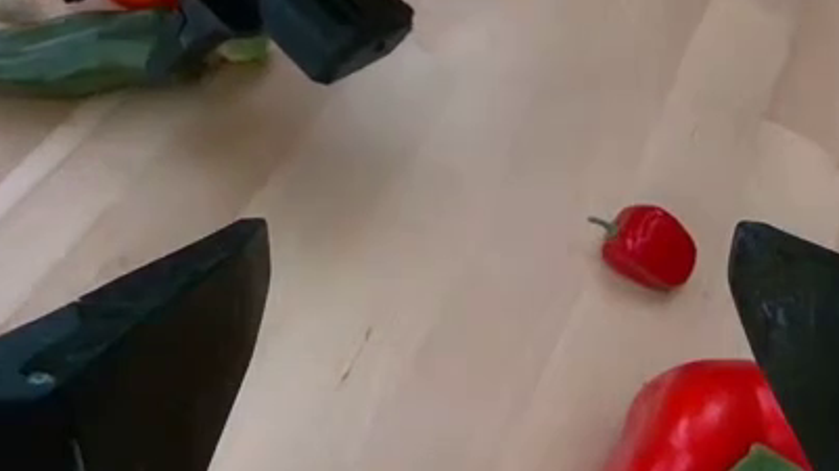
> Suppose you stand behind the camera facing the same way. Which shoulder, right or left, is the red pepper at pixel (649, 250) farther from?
Left.
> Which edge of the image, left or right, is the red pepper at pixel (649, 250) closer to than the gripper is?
Right.
